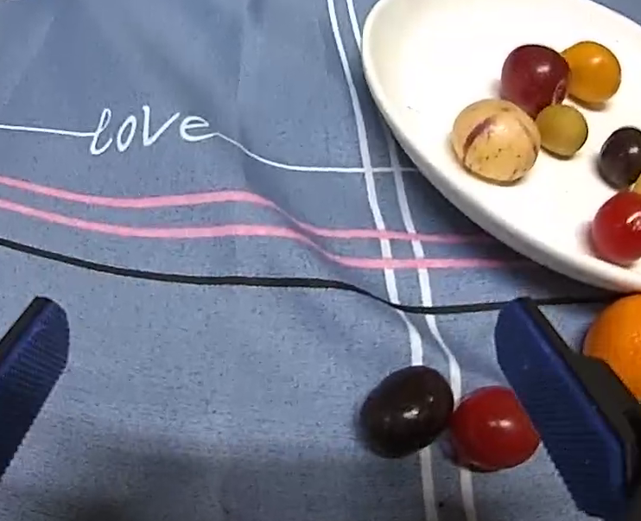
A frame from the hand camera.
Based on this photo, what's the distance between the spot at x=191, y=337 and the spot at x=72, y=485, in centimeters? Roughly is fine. 7cm
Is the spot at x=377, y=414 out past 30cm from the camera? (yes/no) No
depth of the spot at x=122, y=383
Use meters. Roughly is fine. 0.17m
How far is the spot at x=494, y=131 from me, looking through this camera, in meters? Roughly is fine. 0.21m
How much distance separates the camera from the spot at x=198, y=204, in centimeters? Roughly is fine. 21cm
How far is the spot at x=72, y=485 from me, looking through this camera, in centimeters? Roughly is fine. 15cm
